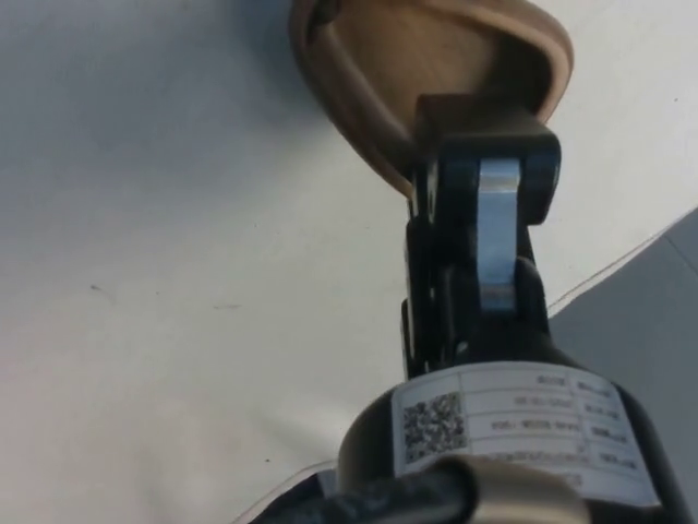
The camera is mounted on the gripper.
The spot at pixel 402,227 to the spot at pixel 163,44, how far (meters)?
around 0.177 meters
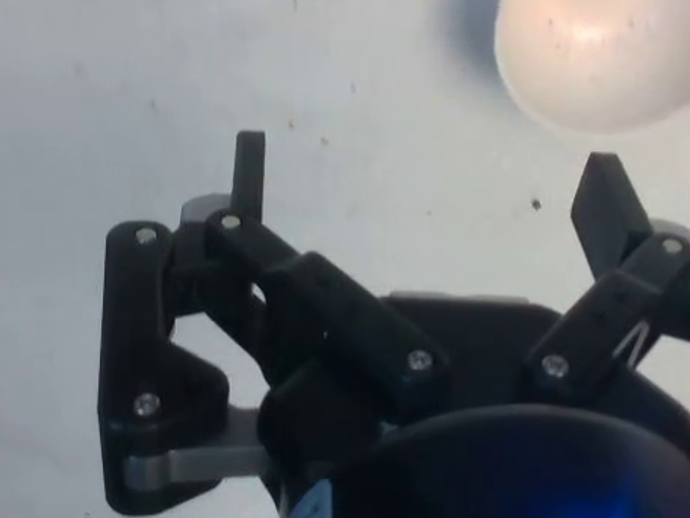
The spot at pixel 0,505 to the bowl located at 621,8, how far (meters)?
around 0.621 meters
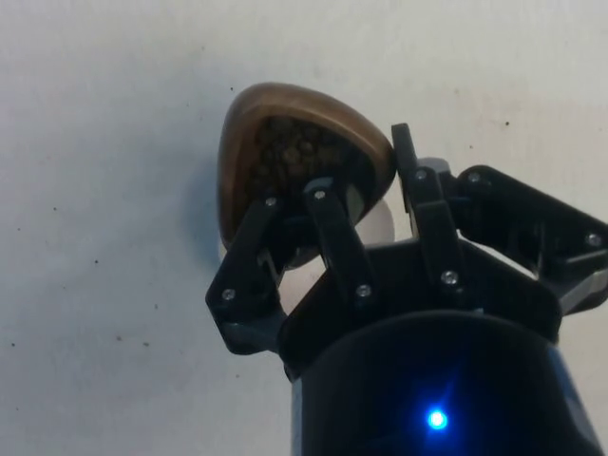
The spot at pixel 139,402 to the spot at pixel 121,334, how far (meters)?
around 0.073 meters
